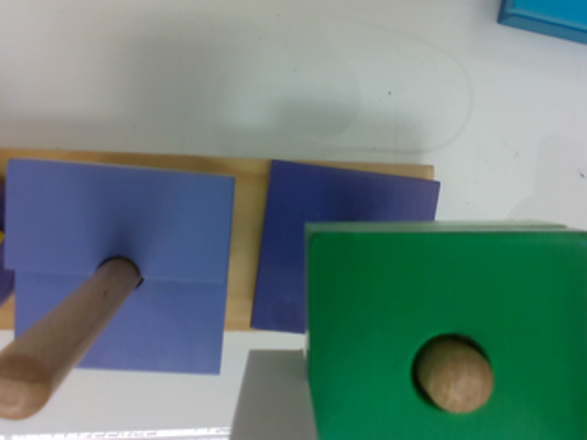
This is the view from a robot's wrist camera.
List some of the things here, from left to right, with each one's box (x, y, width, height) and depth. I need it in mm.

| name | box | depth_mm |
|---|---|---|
| wooden peg board | [0, 148, 433, 182] | 266 |
| blue block | [6, 160, 227, 214] | 194 |
| blue block | [251, 161, 189, 173] | 254 |

